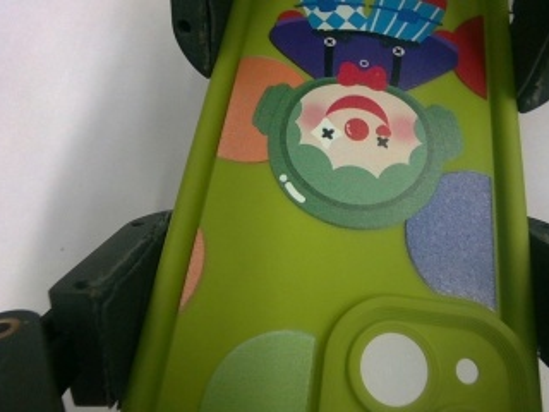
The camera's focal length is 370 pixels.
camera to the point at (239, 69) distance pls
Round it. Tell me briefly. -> The z-distance from the camera to the point at (239, 69) is 9 cm.
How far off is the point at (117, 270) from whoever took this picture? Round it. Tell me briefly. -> The distance from the camera to the point at (117, 270) is 6 cm.
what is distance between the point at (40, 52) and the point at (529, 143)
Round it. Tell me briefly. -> Straight-line distance, the point at (40, 52) to the point at (529, 143): 28 cm.
